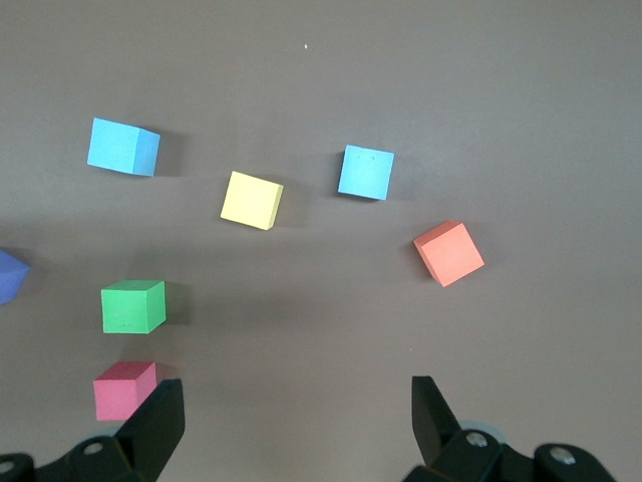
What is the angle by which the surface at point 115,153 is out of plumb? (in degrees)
89
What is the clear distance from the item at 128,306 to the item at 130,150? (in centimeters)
14.5
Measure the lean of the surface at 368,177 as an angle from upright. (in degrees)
88
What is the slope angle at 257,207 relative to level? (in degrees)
1
